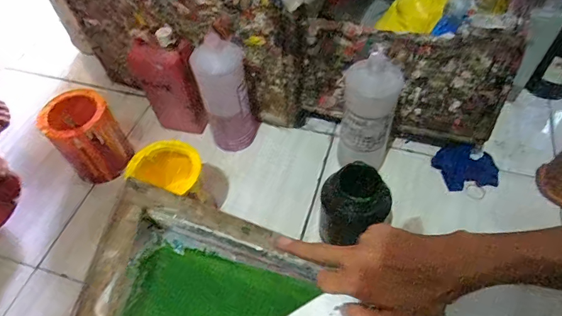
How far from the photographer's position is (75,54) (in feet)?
3.280

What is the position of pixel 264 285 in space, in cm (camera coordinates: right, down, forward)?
(-1.8, 14.4, 44.6)

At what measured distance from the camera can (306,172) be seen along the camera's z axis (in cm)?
75.5

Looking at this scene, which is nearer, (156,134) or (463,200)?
(463,200)

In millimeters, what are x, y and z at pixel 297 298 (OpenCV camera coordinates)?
(19, 162, 459)

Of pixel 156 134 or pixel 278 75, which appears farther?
pixel 156 134

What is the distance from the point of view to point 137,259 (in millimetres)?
372

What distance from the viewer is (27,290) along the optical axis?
612mm

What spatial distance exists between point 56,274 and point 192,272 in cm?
35.2

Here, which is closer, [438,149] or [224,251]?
[224,251]

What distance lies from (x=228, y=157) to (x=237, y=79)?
17.0 centimetres

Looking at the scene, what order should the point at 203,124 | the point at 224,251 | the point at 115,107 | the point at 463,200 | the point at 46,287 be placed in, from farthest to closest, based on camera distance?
the point at 115,107, the point at 203,124, the point at 463,200, the point at 46,287, the point at 224,251

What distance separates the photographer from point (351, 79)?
1.850 ft

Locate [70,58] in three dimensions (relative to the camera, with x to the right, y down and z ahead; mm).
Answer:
(-535, -254, 1007)

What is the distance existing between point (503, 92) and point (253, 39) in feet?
1.252

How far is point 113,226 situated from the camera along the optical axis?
0.342 meters

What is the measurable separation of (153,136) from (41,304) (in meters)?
0.347

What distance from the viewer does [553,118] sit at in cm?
80.6

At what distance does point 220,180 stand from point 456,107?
415mm

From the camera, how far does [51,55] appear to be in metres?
1.035

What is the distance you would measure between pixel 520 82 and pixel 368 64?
38.2 cm

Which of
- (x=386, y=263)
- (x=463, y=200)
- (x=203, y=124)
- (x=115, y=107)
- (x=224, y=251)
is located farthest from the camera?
(x=115, y=107)

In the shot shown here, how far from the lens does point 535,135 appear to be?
770 mm
